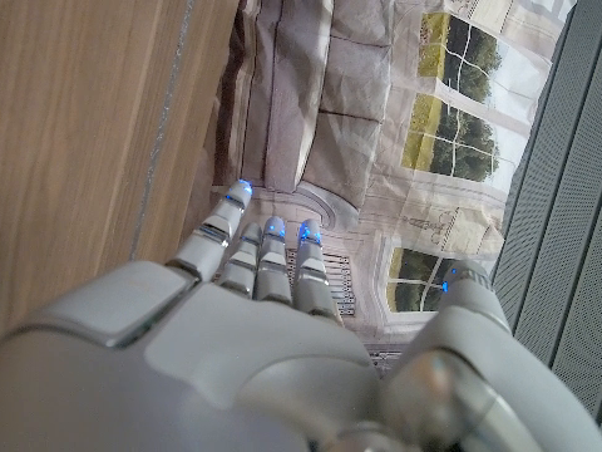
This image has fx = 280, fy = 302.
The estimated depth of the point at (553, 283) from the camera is 123.2cm.
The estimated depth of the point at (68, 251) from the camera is 24.8cm.
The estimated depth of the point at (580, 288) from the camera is 114.4cm.
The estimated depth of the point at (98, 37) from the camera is 21.9cm.
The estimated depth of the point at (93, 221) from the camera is 27.5cm.
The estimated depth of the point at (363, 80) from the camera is 62.2cm.
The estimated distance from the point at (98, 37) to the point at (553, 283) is 167.5cm.
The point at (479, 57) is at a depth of 68.2cm.
